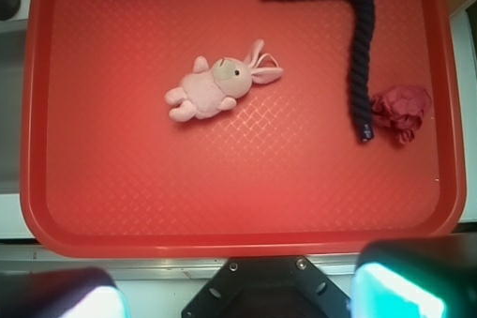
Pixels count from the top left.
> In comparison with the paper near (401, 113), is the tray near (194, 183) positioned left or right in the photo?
Left
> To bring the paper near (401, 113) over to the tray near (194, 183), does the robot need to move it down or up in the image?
Down
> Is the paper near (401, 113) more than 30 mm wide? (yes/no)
Yes
